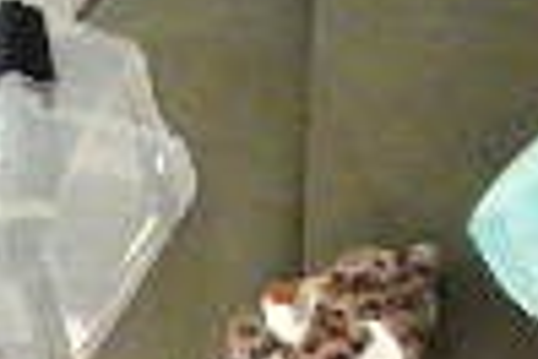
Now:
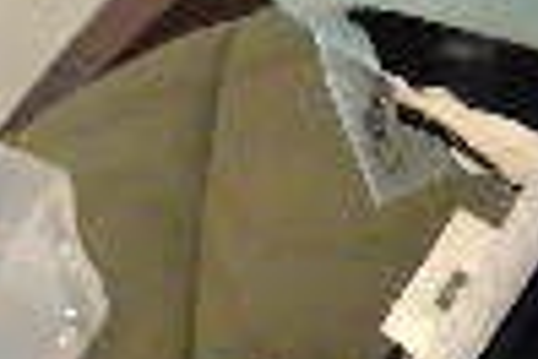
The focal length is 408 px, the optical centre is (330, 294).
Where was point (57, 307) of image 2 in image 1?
[138, 194]
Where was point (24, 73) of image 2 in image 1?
out of view
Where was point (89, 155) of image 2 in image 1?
[167, 22]
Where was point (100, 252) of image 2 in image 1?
[185, 127]
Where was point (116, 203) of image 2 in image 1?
[201, 72]
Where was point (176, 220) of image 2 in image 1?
[277, 79]
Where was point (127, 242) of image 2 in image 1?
[217, 111]
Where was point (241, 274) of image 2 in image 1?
[364, 132]
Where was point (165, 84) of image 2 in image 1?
out of view
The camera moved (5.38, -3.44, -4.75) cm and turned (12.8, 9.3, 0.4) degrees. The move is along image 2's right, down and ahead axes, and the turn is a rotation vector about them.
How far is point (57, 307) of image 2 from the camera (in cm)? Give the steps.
Match in image 1: (138, 194)
Lens distortion: too large to triangulate
Depth by eye ≈ 34.1 cm
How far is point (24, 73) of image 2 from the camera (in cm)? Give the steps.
Match in image 1: out of view, so can't triangulate
Depth by eye ≈ 271.6 cm
